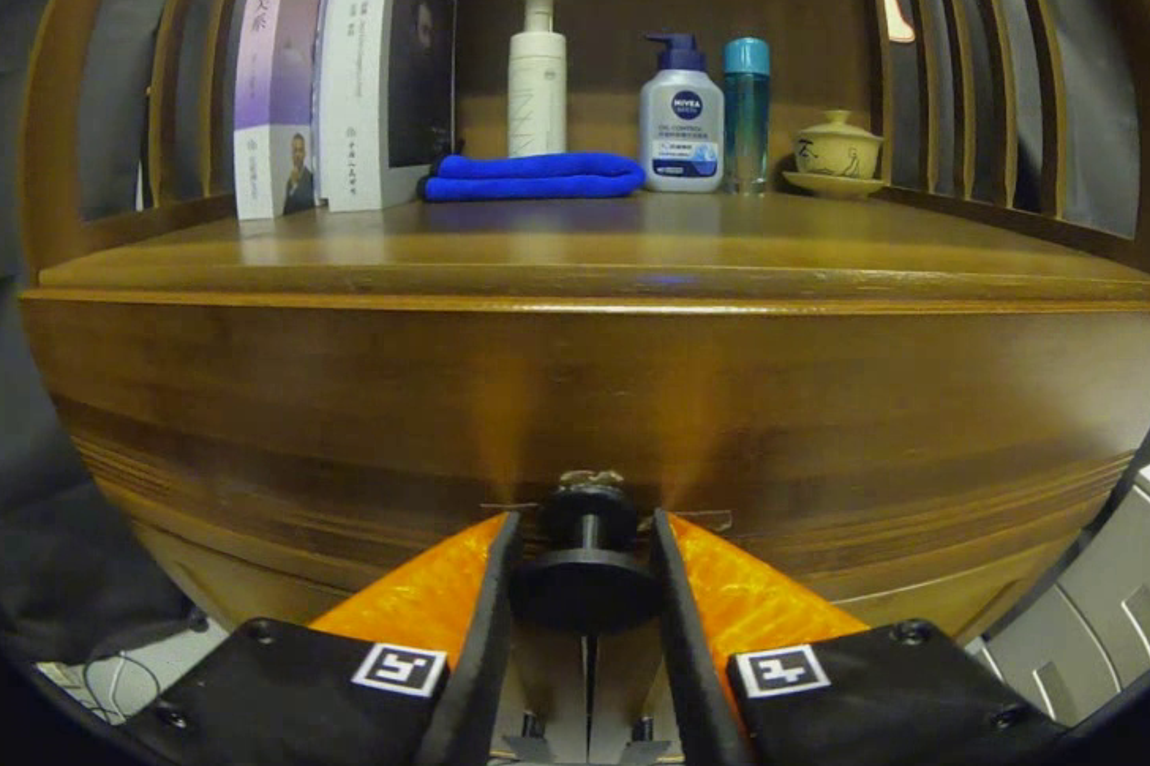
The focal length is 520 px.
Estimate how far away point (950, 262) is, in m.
0.142
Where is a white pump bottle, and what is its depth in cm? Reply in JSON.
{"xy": [533, 45], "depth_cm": 32.2}
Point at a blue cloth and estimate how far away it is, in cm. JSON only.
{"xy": [555, 174], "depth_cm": 30.3}
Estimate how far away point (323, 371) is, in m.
0.131
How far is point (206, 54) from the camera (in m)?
0.226
